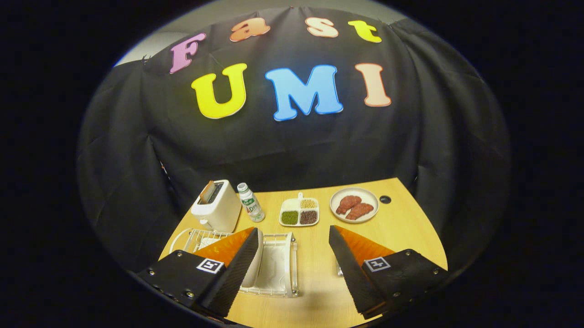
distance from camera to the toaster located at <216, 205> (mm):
448
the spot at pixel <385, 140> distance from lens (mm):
737
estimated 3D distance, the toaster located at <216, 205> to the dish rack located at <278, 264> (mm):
303
